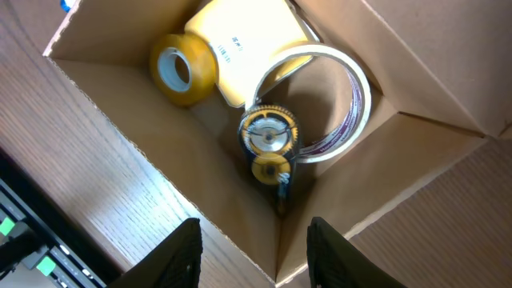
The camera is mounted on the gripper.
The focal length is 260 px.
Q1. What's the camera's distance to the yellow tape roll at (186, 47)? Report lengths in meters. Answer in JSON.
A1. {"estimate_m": 0.199}

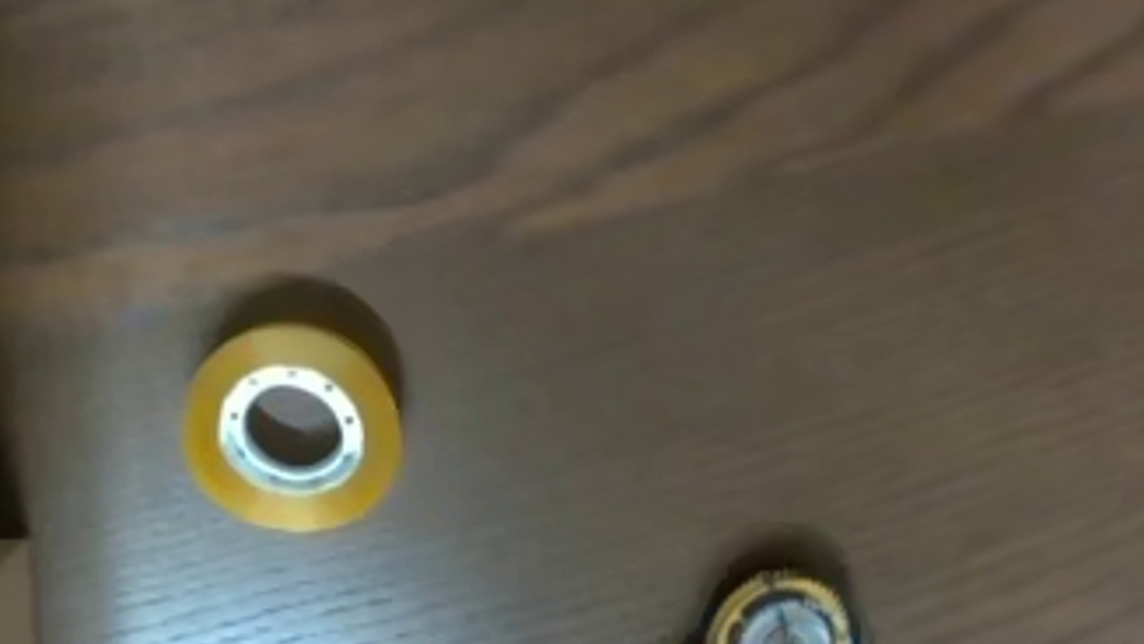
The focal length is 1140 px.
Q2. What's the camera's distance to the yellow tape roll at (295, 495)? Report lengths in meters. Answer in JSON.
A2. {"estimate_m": 0.299}

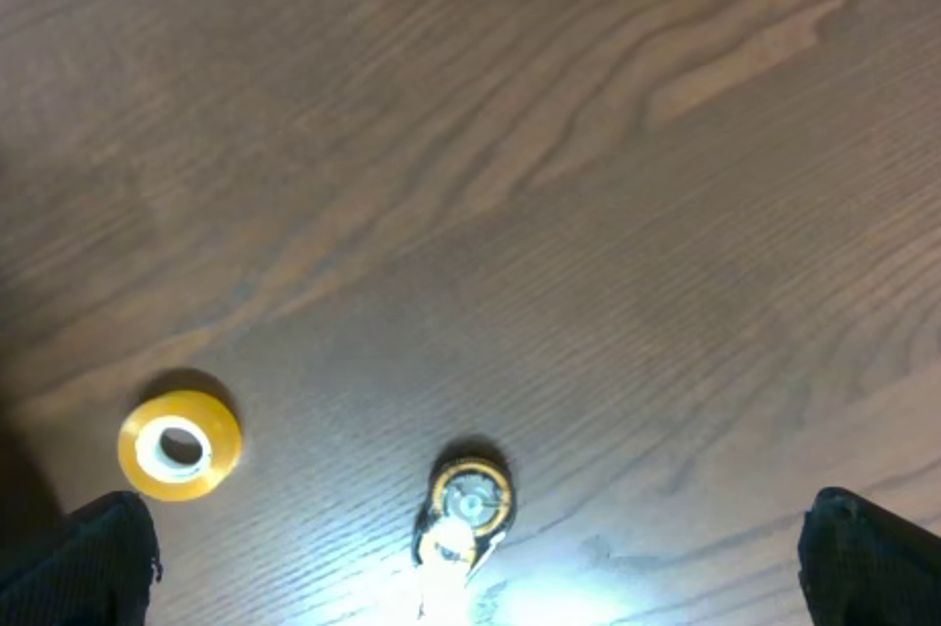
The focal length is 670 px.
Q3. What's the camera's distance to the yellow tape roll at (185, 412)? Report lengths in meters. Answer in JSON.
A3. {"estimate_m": 0.333}

